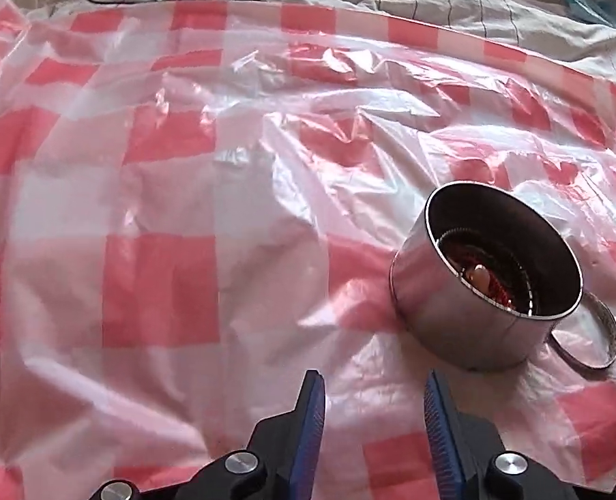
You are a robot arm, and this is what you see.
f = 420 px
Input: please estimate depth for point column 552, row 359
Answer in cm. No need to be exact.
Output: 21cm.
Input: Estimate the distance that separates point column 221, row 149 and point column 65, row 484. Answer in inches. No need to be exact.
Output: 8in.
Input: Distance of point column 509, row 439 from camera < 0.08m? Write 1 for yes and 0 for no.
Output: 0
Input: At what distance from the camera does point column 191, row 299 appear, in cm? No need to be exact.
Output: 19cm.
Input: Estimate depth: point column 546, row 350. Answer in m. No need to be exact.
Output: 0.21m.
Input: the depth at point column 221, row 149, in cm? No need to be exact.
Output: 24cm.
